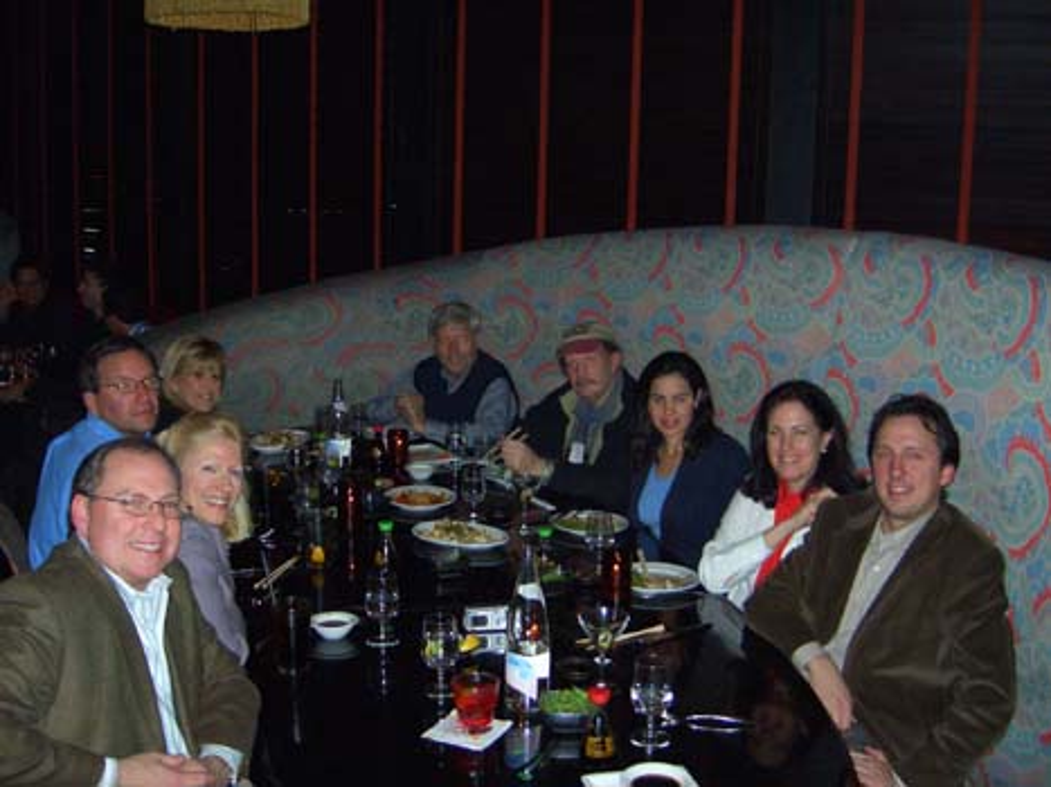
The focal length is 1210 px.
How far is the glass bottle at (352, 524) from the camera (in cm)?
339.3
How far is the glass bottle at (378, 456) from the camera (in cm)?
415.2
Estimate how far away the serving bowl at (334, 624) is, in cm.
254.7
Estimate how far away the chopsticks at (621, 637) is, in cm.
252.0
